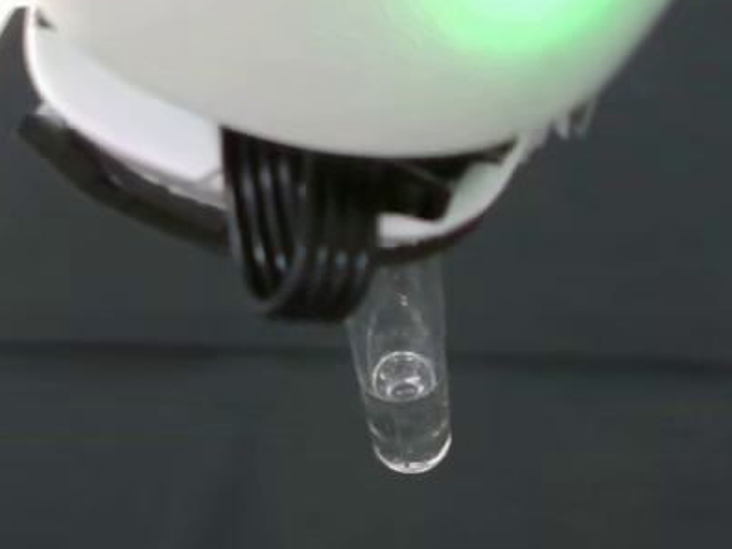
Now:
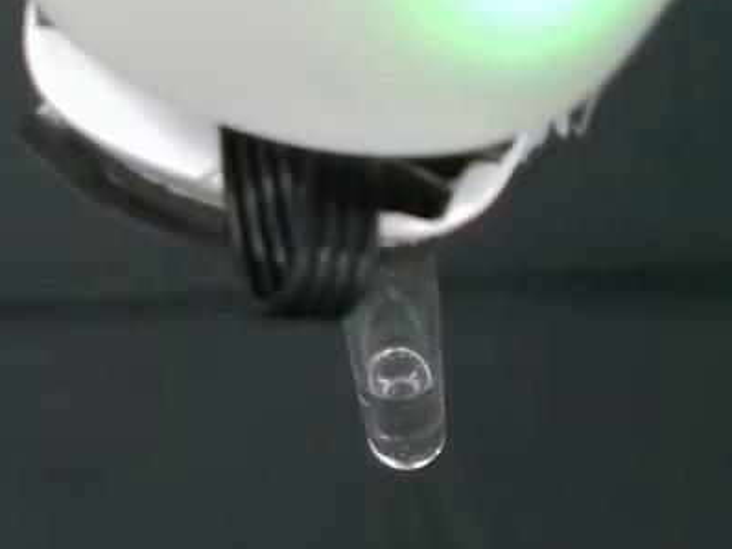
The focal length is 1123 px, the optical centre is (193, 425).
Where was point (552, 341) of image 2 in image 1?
out of view
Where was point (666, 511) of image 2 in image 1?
out of view
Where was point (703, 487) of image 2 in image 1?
out of view
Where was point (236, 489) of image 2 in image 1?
out of view
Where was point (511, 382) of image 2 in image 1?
out of view
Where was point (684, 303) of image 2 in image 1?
out of view
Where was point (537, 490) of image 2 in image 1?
out of view
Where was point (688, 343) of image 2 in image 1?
out of view
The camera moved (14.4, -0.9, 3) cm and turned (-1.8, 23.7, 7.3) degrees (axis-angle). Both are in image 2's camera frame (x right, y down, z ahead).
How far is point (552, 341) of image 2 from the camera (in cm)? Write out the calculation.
Same point in image 1: out of view, so can't triangulate
Depth ≈ 52.2 cm
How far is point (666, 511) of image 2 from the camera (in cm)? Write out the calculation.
Same point in image 1: out of view, so can't triangulate
Depth ≈ 46.8 cm
